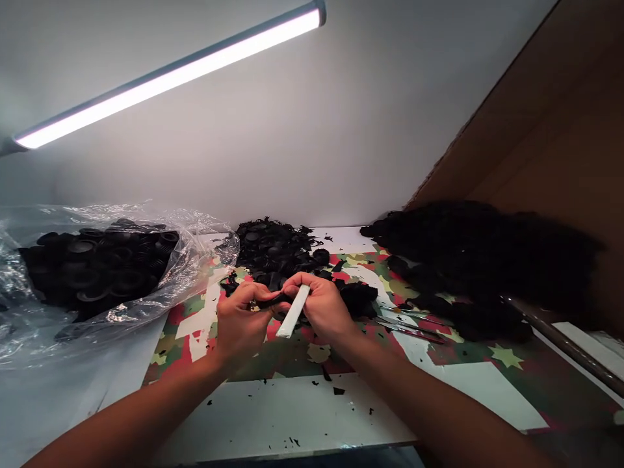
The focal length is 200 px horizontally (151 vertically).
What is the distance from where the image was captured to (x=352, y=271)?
0.48 metres

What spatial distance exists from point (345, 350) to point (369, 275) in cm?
24.8

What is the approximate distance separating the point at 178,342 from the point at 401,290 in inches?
16.73

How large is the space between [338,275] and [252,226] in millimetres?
256

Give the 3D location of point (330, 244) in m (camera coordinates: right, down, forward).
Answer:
(0.044, 0.038, 0.550)

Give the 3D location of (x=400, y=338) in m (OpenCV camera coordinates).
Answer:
(0.139, 0.225, 0.371)

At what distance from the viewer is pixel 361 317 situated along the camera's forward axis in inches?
14.81

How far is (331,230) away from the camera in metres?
0.61

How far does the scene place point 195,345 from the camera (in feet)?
0.98

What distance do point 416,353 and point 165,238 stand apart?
50.4 cm

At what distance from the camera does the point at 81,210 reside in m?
0.29

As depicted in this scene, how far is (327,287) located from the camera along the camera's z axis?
28.3 centimetres

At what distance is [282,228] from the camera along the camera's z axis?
0.53 m

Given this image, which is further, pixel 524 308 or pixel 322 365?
pixel 524 308

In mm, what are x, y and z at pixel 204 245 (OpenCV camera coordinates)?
(-236, 33, 410)

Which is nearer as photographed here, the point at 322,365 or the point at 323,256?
the point at 322,365

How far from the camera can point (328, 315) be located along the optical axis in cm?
25.6

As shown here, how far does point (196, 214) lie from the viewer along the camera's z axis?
39.7 cm

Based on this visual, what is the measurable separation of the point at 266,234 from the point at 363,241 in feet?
0.86

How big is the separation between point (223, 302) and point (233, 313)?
0.070 feet
